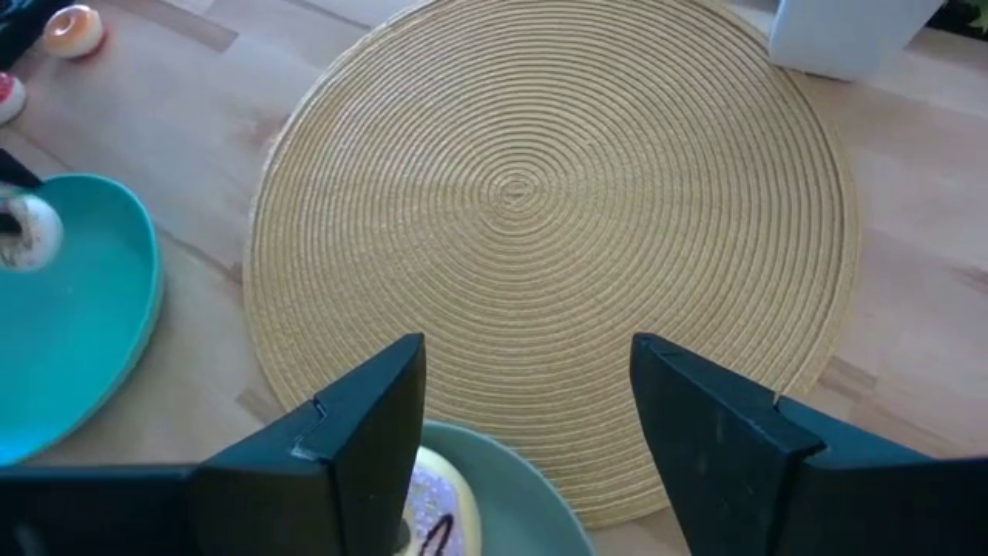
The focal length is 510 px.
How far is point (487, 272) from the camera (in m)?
0.288
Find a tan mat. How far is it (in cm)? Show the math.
Position in the image: (539, 201)
Opposite edges: (286, 122), (836, 336)
Span in the image = sqrt((836 - 286)^2 + (336 - 122)^2) = 590 px
True span ≈ 36.2 cm
Distance = focal length * true span / span in the image = 510 * 36.2 / 590 = 31.3 cm
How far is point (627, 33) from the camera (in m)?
0.328
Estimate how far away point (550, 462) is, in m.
0.247
